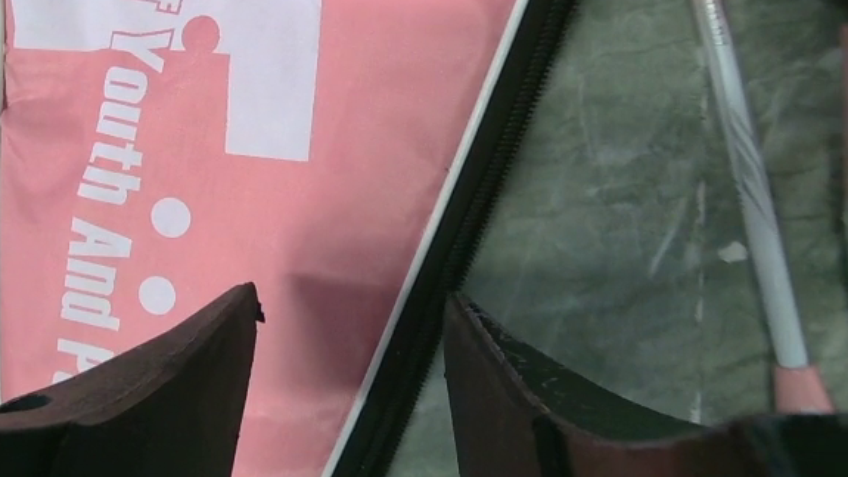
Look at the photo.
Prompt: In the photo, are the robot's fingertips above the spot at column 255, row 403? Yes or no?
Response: Yes

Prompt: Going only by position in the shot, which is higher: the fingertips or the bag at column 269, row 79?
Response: The bag at column 269, row 79

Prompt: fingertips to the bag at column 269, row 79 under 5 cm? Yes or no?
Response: No

